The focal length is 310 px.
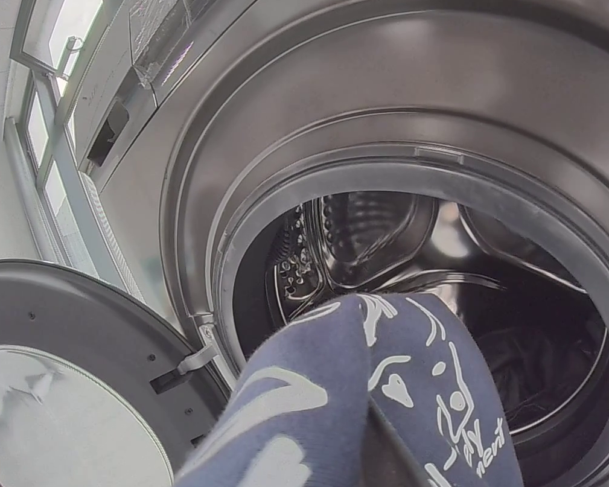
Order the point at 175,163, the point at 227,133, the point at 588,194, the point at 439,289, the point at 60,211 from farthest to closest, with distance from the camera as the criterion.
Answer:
the point at 60,211, the point at 439,289, the point at 175,163, the point at 227,133, the point at 588,194

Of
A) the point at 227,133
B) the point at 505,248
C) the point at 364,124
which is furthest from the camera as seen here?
the point at 505,248

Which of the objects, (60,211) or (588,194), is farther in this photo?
(60,211)

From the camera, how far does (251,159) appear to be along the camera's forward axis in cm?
19.3

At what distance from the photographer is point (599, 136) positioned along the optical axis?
3.47 inches

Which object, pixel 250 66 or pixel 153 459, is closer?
pixel 250 66

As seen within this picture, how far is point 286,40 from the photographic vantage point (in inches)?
5.57

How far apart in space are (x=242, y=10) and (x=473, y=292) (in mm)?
439

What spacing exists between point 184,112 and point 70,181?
2.36 metres

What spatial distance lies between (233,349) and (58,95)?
8.333ft

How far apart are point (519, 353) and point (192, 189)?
34.0cm

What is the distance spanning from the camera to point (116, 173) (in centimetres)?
29.4

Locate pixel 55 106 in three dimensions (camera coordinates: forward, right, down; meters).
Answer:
(1.845, -1.875, -0.978)

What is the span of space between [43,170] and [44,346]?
2987mm

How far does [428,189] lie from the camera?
0.14 meters

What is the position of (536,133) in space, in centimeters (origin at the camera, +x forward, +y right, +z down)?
(10.3, 9.4, -4.4)

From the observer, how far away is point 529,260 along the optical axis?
1.203ft

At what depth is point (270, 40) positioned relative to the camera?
0.477 ft

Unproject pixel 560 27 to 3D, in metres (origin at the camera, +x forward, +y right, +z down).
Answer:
(0.078, 0.095, -0.079)

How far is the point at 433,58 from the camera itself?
112 mm

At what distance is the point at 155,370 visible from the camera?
0.909ft

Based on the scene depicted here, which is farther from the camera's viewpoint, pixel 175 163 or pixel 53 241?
pixel 53 241

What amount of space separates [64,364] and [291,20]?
34.7cm
